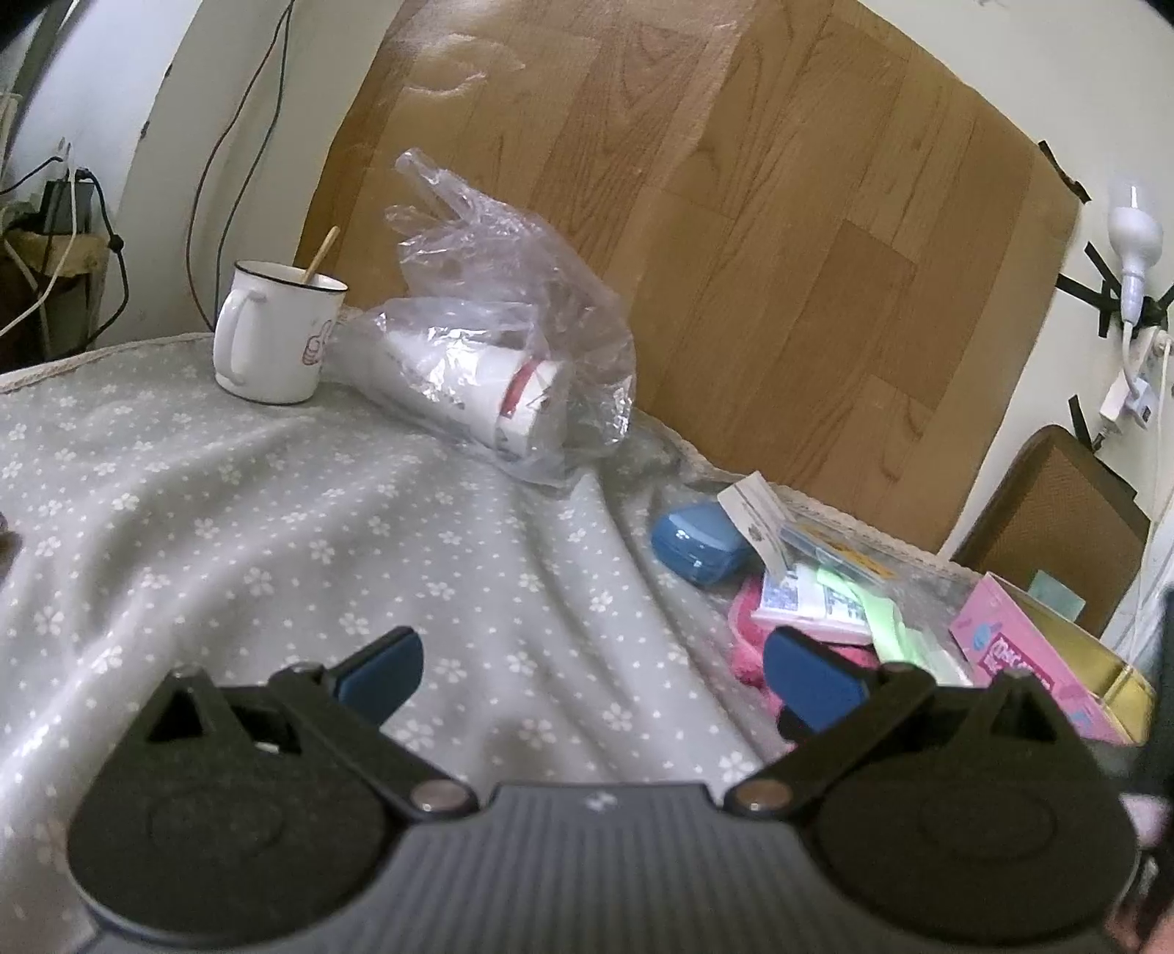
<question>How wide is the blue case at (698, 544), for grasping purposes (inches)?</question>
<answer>1.9 inches</answer>
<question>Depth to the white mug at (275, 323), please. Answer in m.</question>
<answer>0.287 meters</answer>
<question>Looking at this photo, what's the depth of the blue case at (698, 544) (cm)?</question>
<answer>31.6 centimeters</answer>
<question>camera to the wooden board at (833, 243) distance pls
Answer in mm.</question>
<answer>414 millimeters</answer>
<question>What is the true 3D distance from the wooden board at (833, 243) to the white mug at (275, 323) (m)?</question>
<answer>0.445 meters</answer>
